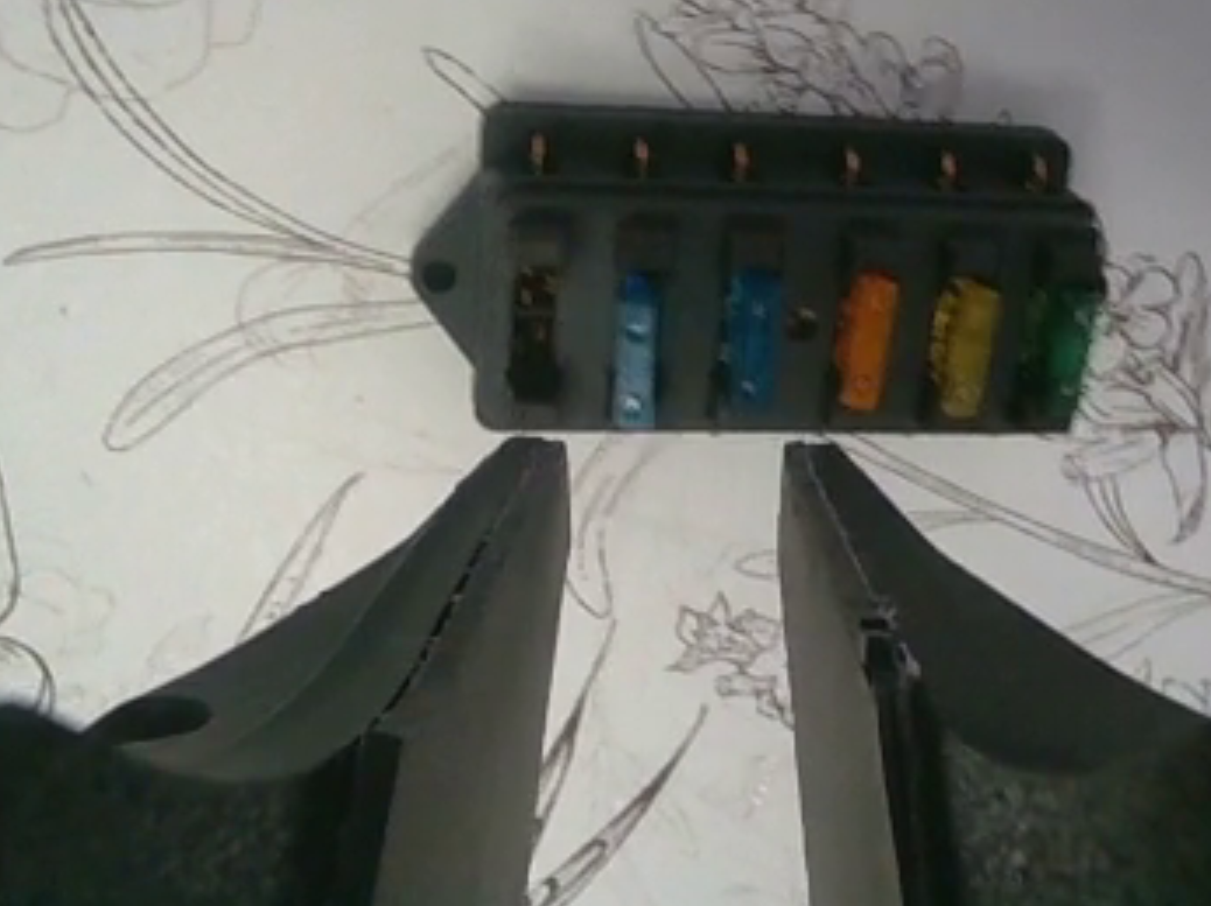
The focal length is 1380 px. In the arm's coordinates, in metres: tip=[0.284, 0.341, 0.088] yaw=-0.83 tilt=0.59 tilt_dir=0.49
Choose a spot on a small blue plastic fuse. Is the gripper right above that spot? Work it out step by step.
Small blue plastic fuse: pixel (638, 295)
Spot straight below the gripper: (599, 329)
Offset right in the image ≈ 0.005 m
Offset up in the image ≈ 0.006 m
Image right, in the arm's axes = (cos(yaw), sin(yaw)) = (cos(-0.83), sin(-0.83)) = (0.675, -0.738)
Image up, in the arm's axes = (-sin(yaw), cos(yaw)) = (0.738, 0.675)
Move = offset right · image right + offset up · image up = 0.005 · (0.675, -0.738) + 0.006 · (0.738, 0.675) = (0.008, 0.000) m
Goal = tip + move = (0.284, 0.341) + (0.008, 0.000) = (0.292, 0.341) m
Length of the move = √(0.008² + 0.000²) = 0.008 m
Lined up (within 0.02 m)? 0.008 < 0.02, so yes
